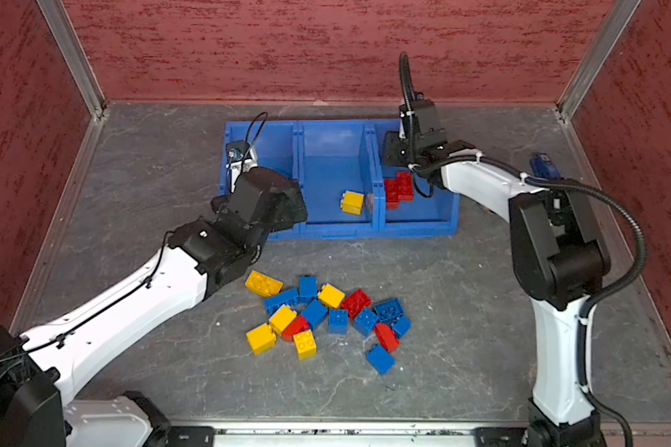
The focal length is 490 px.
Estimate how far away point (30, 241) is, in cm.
100.0
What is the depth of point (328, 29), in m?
1.094
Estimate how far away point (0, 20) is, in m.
0.895
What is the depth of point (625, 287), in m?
0.530
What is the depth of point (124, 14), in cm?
107.7
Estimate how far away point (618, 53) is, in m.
1.074
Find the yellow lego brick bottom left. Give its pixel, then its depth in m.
(260, 339), 0.852 m
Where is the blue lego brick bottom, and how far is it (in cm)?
(378, 356), 85.6 cm
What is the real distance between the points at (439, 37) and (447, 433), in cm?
77.9
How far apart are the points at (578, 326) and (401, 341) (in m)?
0.342
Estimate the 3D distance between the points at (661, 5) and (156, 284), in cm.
103.0
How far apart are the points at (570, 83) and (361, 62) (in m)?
0.519
